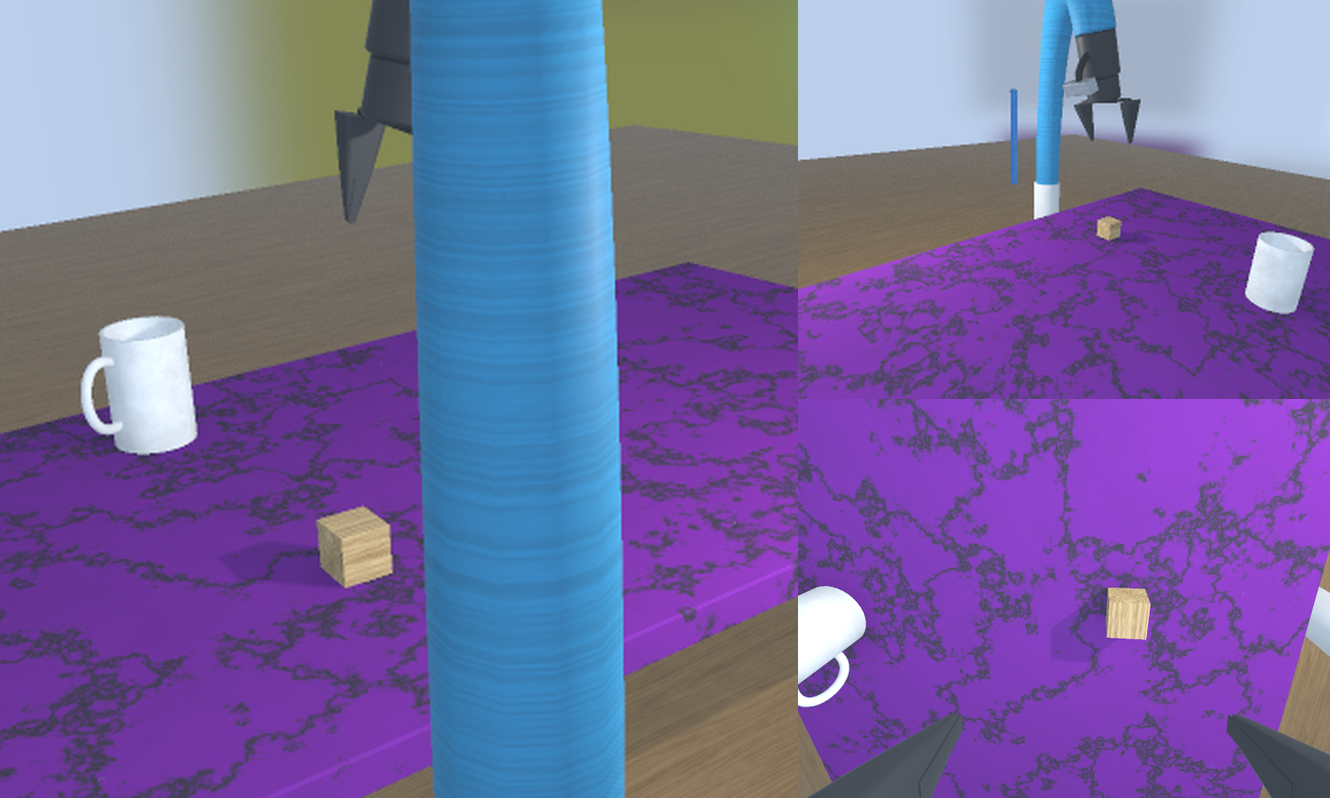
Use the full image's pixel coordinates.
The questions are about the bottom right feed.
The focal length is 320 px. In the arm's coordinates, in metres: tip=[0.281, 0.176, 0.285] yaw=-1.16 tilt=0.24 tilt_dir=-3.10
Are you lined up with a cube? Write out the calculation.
Cube: at (1127, 613)
Spot straight below the gripper: (1096, 551)
Offset right in the picture ≈ 0.033 m
Offset up in the picture ≈ -0.052 m
Picture right, in the arm's axes = (cos(yaw), sin(yaw)) = (cos(-1.16), sin(-1.16)) = (0.399, -0.917)
Picture up, in the arm's axes = (-sin(yaw), cos(yaw)) = (0.917, 0.399)
Move = offset right × picture right + offset up × picture up = 0.033 × (0.399, -0.917) + (-0.052) × (0.917, 0.399) = (-0.035, -0.051) m
Target = tip + move = (0.281, 0.176) + (-0.035, -0.051) = (0.246, 0.125) m
Length of the move = √((-0.035)² + (-0.051)²) = 0.062 m
Lined up (within 0.02 m)? 0.062 ≥ 0.02, so no
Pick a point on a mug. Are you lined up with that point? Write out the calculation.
Mug: at (826, 635)
Spot straight below the gripper: (1096, 551)
Offset right in the picture ≈ -0.285 m
Offset up in the picture ≈ -0.083 m
Picture right, in the arm's axes = (cos(yaw), sin(yaw)) = (cos(-1.16), sin(-1.16)) = (0.399, -0.917)
Picture up, in the arm's axes = (-sin(yaw), cos(yaw)) = (0.917, 0.399)
Move = offset right × picture right + offset up × picture up = -0.285 × (0.399, -0.917) + (-0.083) × (0.917, 0.399) = (-0.190, 0.228) m
Target = tip + move = (0.281, 0.176) + (-0.190, 0.228) = (0.091, 0.404) m
Length of the move = √((-0.190)² + 0.228²) = 0.297 m
Lined up (within 0.02 m)? 0.297 ≥ 0.02, so no
